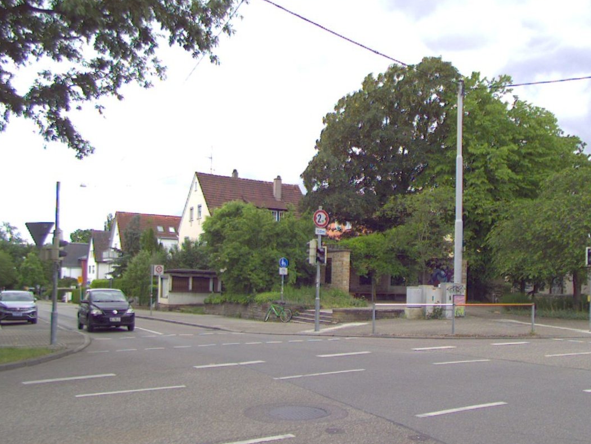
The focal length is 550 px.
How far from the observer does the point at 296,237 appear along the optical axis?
31.2m

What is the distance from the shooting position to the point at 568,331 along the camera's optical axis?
56.3ft

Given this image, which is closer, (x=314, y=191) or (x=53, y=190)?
(x=53, y=190)

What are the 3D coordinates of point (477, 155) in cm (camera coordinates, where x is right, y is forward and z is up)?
(1126, 3429, 391)

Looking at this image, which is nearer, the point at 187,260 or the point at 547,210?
the point at 547,210

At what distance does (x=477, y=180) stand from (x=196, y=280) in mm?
21320

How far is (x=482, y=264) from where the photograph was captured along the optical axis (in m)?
37.8

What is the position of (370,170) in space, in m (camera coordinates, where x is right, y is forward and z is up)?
(5.41, 40.25, 3.53)

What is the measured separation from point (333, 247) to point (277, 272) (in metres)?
3.86

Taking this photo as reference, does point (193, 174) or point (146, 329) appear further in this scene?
point (193, 174)

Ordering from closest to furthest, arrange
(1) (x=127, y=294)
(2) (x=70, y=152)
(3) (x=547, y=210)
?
(2) (x=70, y=152)
(3) (x=547, y=210)
(1) (x=127, y=294)

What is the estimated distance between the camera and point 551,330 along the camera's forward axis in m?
17.2

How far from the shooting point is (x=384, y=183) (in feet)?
125

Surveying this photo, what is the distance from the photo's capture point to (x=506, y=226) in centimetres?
2623

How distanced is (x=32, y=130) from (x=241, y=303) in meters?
17.7

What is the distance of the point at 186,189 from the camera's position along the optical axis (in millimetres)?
54076

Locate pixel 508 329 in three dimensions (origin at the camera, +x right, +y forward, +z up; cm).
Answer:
(686, 1744, -331)

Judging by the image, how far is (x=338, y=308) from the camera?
22.0 meters

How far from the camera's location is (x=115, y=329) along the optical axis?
18955 millimetres

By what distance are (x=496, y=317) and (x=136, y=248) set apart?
4839cm

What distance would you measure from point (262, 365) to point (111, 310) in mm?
11456

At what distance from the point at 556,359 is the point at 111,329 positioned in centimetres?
1420

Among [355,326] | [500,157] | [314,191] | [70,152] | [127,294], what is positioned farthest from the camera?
[127,294]
